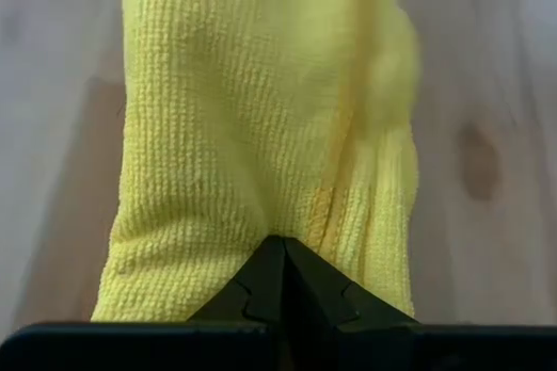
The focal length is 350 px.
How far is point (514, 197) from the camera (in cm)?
12.0
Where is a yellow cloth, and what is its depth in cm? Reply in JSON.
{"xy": [268, 152], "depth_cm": 11.5}
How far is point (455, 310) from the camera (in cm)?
10.7
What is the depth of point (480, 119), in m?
0.127
